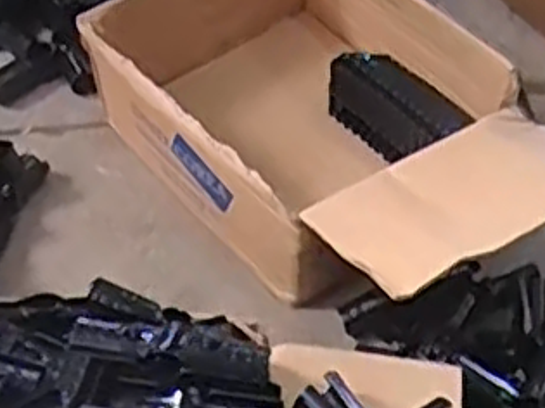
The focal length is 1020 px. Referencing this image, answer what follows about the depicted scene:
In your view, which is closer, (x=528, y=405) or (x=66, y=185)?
(x=528, y=405)

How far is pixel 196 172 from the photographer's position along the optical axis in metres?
0.912

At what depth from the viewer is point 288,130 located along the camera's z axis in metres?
1.034

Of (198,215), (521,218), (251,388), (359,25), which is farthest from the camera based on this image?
(359,25)

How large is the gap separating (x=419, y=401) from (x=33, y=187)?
48.5cm

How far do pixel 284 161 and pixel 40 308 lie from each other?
34.8 centimetres

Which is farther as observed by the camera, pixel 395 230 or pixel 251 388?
pixel 395 230

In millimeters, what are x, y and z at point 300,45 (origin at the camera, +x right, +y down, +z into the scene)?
(30, -172, 1106)

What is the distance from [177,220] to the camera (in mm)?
989

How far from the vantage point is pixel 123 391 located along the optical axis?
66.9 centimetres

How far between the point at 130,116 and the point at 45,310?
0.317 metres

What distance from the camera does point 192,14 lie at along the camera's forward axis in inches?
41.74

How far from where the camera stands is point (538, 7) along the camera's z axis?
111.4cm

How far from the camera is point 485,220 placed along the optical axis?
0.750 metres

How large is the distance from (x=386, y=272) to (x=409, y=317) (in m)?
0.160

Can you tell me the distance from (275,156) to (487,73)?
22.2 centimetres

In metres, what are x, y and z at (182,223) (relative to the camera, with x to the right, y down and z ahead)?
(-0.086, 0.019, 0.986)

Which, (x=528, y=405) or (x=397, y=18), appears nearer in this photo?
(x=528, y=405)

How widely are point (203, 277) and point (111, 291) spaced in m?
0.263

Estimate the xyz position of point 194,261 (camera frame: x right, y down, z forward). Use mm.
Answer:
(-73, 55, 972)

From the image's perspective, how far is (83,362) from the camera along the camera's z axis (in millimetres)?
671

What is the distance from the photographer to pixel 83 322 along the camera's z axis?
27.44 inches

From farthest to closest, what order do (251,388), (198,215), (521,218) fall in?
(198,215)
(521,218)
(251,388)
